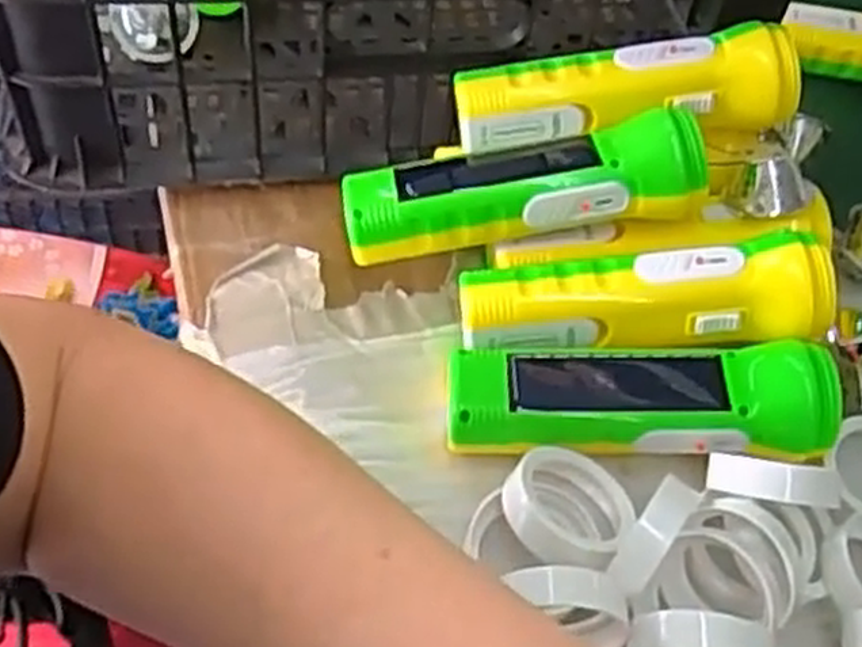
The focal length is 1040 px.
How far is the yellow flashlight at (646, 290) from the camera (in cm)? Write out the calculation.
Edge pixels: (460, 306), (837, 286)
Physical size ≈ 16.9 cm
Size in pixels = √((837 - 460)² + (306 - 286)²) = 378 px
Depth = focal length × physical size / size in pixels = 1040 × 16.9 / 378 = 46.5 cm
